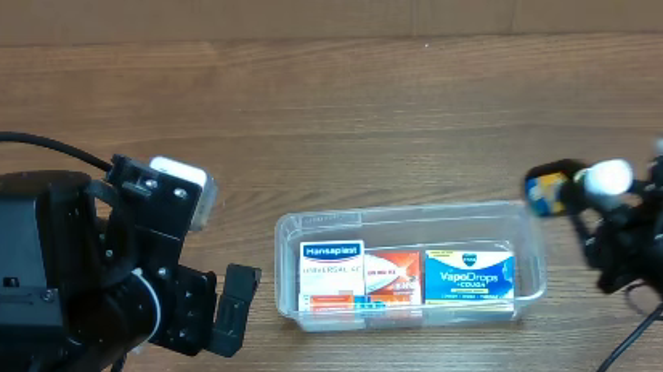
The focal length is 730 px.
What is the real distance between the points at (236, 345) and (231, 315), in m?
0.024
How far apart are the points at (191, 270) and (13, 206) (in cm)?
14.2
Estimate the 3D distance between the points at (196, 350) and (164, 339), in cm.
2.5
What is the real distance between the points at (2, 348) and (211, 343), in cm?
18.9
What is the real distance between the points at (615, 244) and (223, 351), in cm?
31.7
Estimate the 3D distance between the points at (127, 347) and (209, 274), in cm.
7.3
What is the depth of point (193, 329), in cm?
51.5
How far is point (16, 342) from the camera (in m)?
0.366
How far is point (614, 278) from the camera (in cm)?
61.2
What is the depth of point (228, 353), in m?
0.539
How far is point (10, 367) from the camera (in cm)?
34.9
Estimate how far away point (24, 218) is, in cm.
37.5
